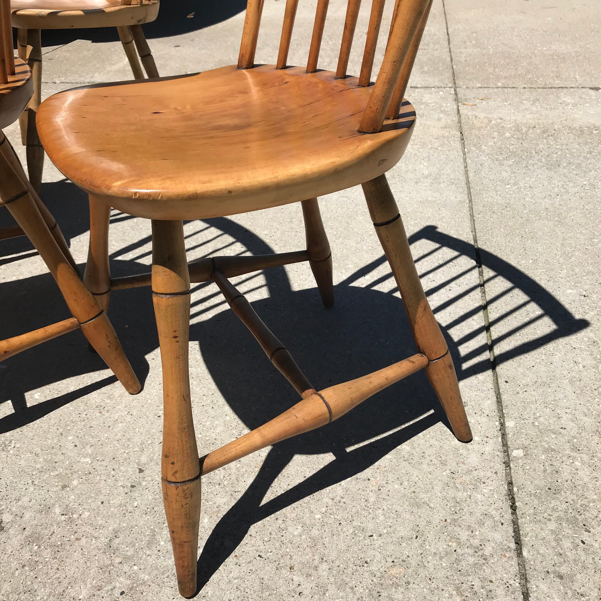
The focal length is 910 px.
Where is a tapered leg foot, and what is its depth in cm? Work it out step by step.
Position in the image: (176, 401)
Opposite edges: (167, 223), (188, 596)
Apparent size = √((188 - 167)² + (596 - 223)²) = 374 px
Actual size ≈ 38.0 cm
Depth = focal length × actual size / apparent size = 910 × 38.0 / 374 = 92.5 cm
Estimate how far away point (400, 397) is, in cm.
123.3
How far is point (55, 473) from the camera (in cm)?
112.2
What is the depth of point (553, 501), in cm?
106.1
